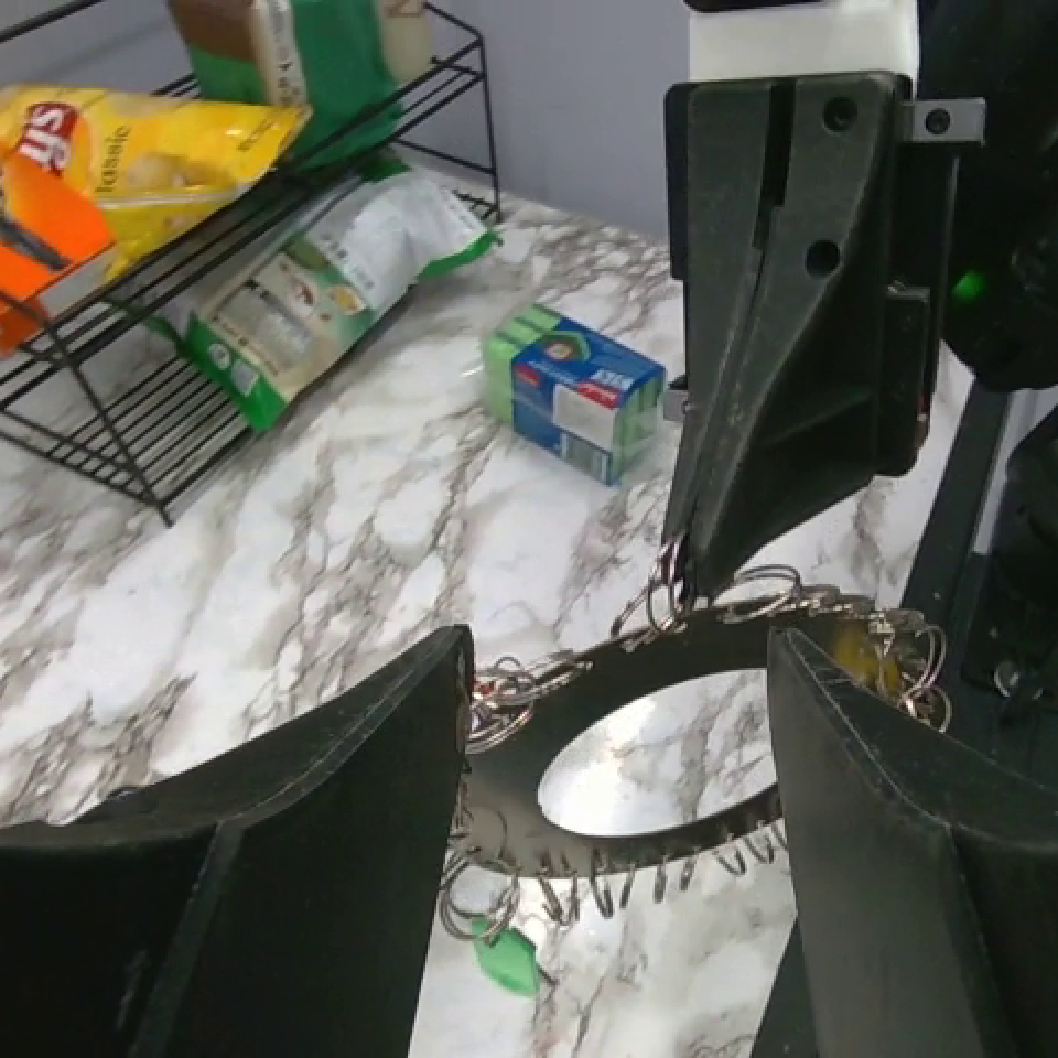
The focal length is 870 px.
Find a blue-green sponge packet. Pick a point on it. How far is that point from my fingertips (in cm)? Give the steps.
Where the fingertips would meet: pixel (617, 648), depth ~ 14.9 cm
Blue-green sponge packet: pixel (567, 386), depth ~ 58.8 cm
Ahead = object depth - fingertip depth = 58.8 - 14.9 = 43.9 cm
Right of the fingertips ~ -5.2 cm
Down from the fingertips ~ -12.3 cm
Total distance = sqrt(ahead**2 + right**2 + down**2) = sqrt(43.9**2 + (-5.2)**2 + (-12.3)**2) = 45.9 cm
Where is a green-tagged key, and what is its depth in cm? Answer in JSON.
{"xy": [508, 959], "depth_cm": 43.4}
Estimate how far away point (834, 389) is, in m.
0.228
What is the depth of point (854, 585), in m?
0.594
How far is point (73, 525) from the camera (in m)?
0.576
